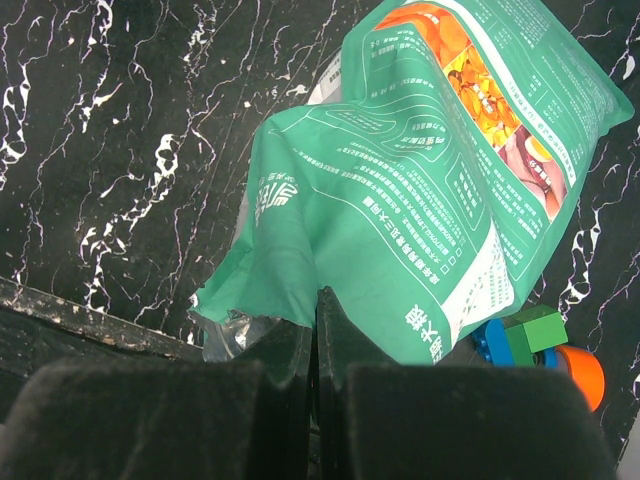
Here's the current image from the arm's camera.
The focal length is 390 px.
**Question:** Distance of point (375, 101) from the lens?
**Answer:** about 20.2 cm

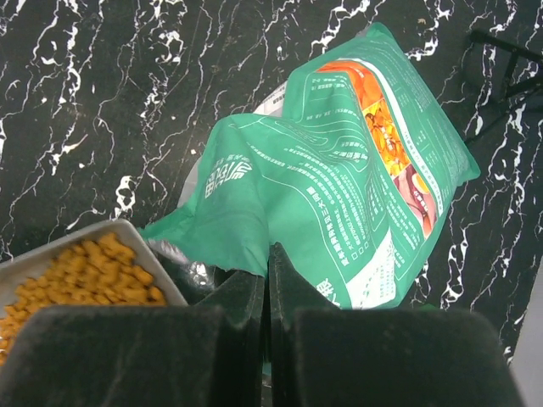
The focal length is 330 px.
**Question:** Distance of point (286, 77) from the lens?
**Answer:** about 42.9 cm

